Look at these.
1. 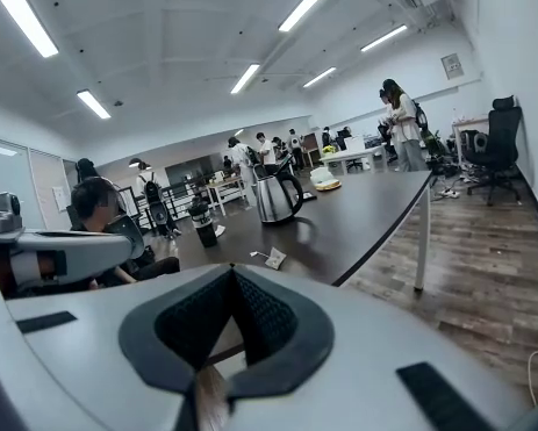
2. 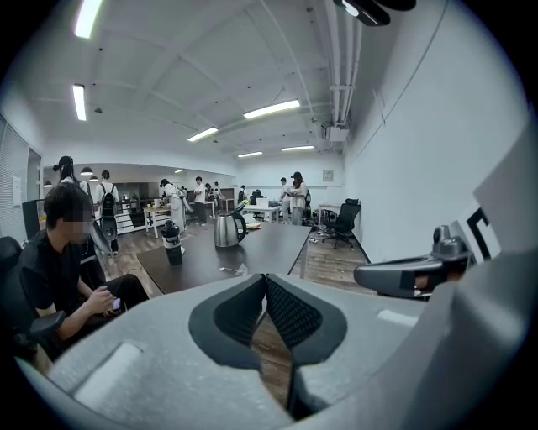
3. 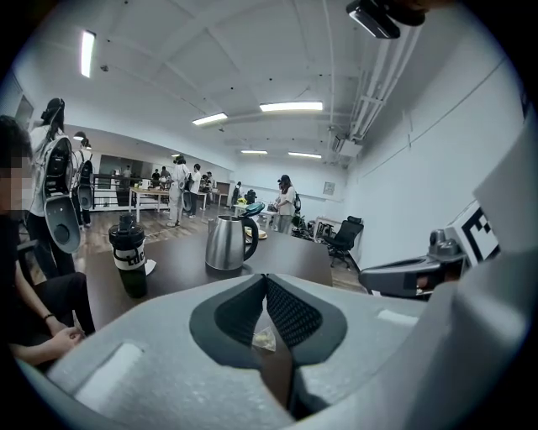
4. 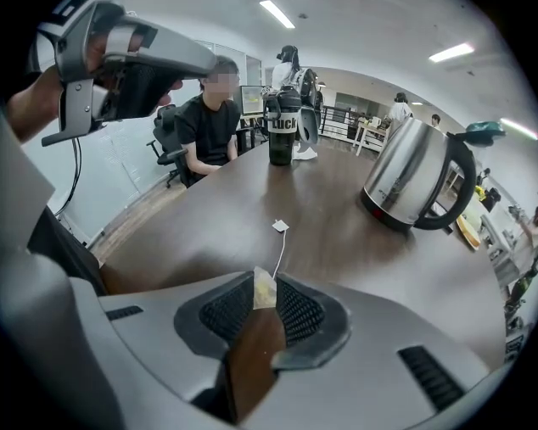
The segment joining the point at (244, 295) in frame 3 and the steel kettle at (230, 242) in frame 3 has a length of 41.6cm.
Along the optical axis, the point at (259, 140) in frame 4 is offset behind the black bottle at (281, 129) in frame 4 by 249.7cm.
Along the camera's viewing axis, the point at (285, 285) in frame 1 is 9.1cm out.
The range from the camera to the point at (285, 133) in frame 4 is 29.9cm.
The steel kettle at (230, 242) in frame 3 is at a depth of 47.1cm.
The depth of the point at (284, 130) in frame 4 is 29.5cm.
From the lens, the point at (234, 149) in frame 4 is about 81.5cm away.
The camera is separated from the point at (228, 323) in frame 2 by 6.2cm.
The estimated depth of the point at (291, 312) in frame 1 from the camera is 7.4cm.
